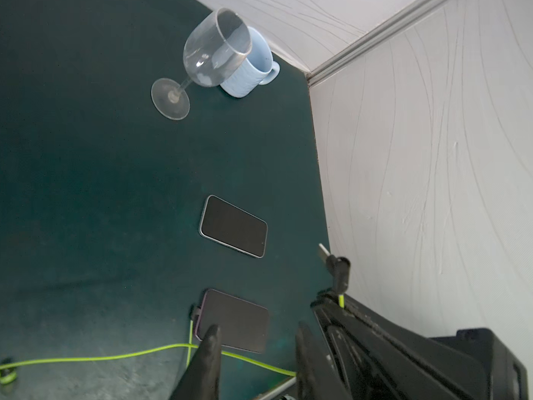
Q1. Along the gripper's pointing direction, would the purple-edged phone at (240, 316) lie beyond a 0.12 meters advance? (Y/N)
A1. Y

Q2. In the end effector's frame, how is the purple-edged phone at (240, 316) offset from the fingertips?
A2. 0.030 meters left, 0.290 meters down and 0.248 meters forward

